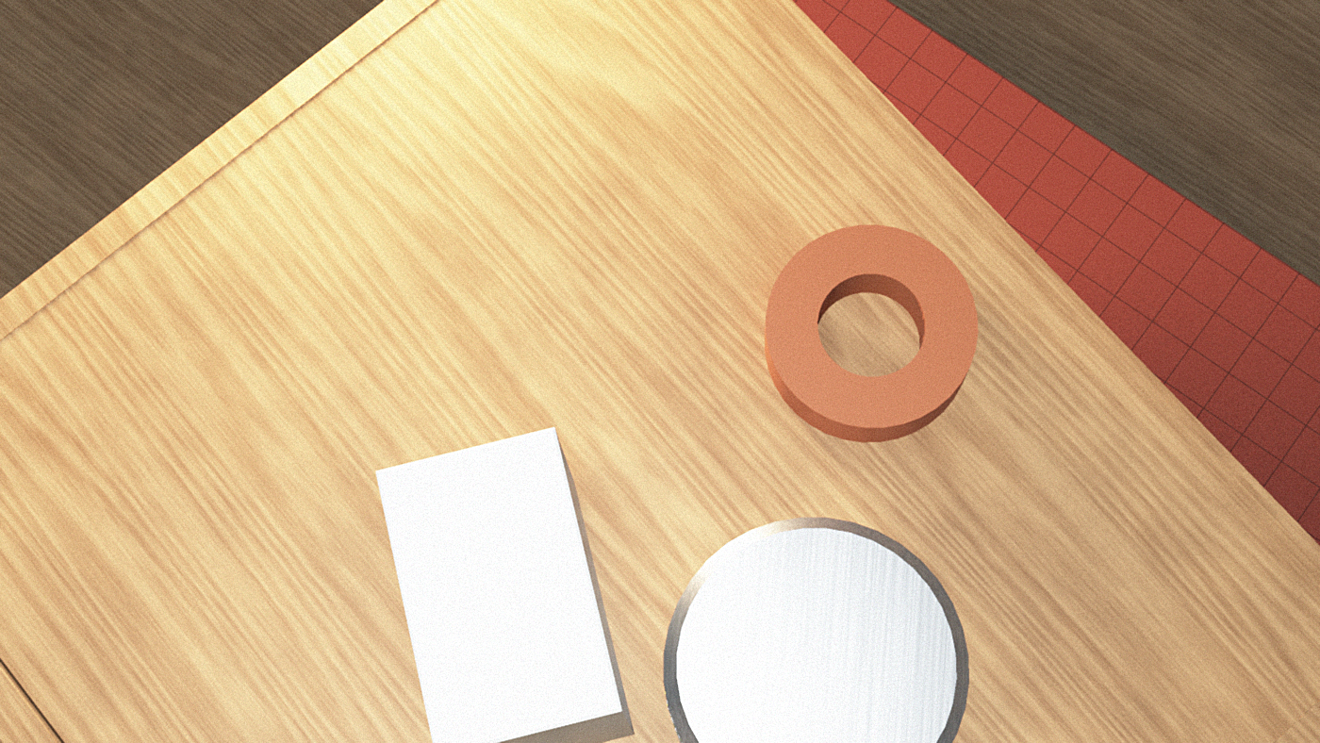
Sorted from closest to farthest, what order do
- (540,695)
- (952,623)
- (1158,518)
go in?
(540,695) < (952,623) < (1158,518)

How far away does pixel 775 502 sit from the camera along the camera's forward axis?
59.4 cm

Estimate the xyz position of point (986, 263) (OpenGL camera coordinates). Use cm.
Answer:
(10.1, 3.3, -61.1)

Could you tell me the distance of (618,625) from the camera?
58.6 cm

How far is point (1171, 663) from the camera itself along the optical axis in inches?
22.72

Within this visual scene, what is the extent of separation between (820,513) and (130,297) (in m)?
0.225

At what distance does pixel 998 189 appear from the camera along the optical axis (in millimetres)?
1145

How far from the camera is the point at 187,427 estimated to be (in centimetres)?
60.6

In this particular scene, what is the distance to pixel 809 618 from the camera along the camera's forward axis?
21.62 inches

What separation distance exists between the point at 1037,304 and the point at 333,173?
22.4cm

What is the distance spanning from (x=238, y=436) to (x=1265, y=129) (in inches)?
59.32

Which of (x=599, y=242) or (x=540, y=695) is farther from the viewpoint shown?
(x=599, y=242)

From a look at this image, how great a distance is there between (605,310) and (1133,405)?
0.163 meters

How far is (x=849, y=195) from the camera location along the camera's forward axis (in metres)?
0.618

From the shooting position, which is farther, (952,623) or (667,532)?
(667,532)

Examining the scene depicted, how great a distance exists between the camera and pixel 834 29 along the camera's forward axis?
117.4 cm

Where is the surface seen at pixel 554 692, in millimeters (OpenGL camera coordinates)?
(-27, -83, -509)

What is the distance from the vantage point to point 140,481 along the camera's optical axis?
0.602 metres

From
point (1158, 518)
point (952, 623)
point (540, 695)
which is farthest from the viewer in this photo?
point (1158, 518)

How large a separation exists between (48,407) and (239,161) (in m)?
0.097

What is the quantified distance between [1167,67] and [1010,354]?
1411mm

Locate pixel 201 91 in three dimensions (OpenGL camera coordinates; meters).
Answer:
(-0.453, 0.276, -1.956)
